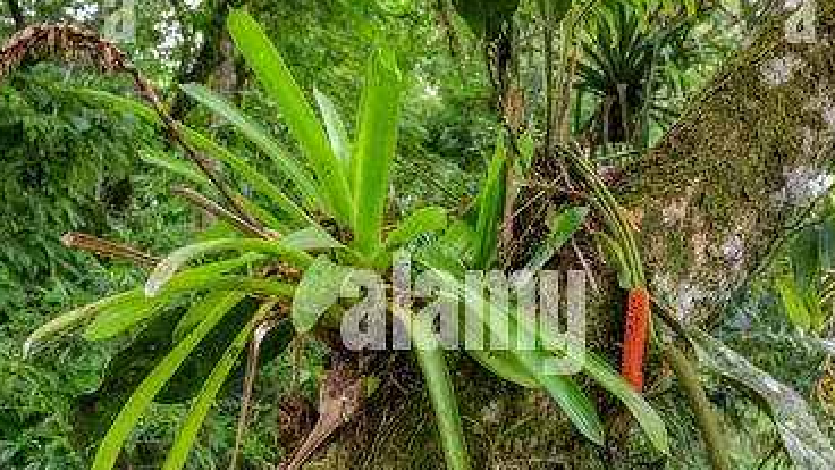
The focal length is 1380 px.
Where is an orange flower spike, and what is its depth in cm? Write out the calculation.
Location: (636, 337)
Opposite edges: (634, 387), (638, 287)
Apparent span = √((638 - 634)² + (387 - 287)²) = 100 px
Physical span ≈ 13.3 cm
Depth = focal length × physical span / apparent span = 1380 × 13.3 / 100 = 183.5 cm
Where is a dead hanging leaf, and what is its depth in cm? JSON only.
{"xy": [804, 441], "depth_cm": 181.9}
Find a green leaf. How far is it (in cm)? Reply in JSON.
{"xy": [452, 466], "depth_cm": 170.6}
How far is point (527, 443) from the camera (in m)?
1.843
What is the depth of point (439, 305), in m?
1.843
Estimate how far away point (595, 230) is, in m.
1.916
